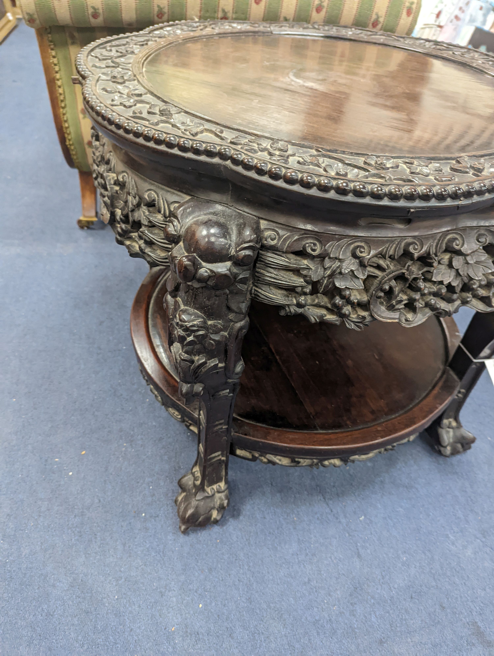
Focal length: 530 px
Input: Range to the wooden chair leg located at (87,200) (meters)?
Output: 1.30 m
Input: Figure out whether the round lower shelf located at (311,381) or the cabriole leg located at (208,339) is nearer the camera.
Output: the cabriole leg
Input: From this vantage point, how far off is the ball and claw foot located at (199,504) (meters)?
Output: 0.77 m
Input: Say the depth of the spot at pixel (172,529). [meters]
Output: 0.79 m
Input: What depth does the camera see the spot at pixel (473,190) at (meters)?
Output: 0.51 m
